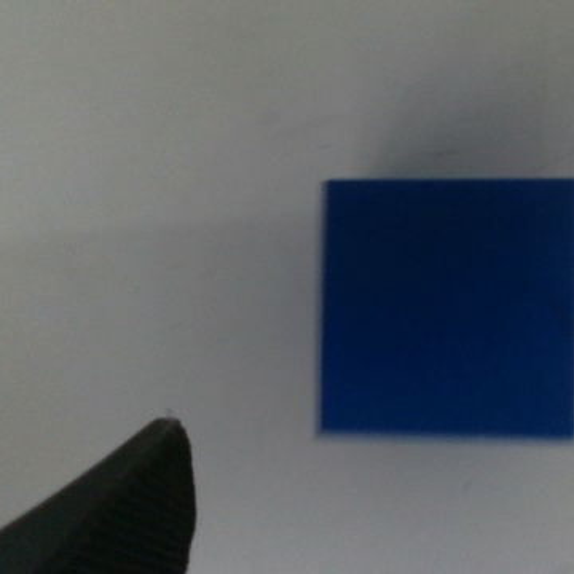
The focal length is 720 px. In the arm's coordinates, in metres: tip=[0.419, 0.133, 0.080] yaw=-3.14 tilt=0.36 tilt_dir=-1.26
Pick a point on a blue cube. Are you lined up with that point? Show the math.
Blue cube: at (450, 286)
Going straight down, the gripper lands at: (419, 435)
Offset right in the picture ~ 0.006 m
Offset up in the picture ~ 0.031 m
Picture right, in the arm's axes = (cos(yaw), sin(yaw)) = (cos(-3.14), sin(-3.14)) = (-1.000, -0.002)
Picture up, in the arm's axes = (-sin(yaw), cos(yaw)) = (0.002, -1.000)
Move = offset right * picture right + offset up * picture up = 0.006 * (-1.000, -0.002) + 0.031 * (0.002, -1.000) = (-0.006, -0.031) m
New position = tip + move = (0.419, 0.133) + (-0.006, -0.031) = (0.413, 0.102) m
Distance to move = sqrt((-0.006)**2 + (-0.031)**2) = 0.032 m
Lined up (within 0.02 m)? 0.032 >= 0.02, so no
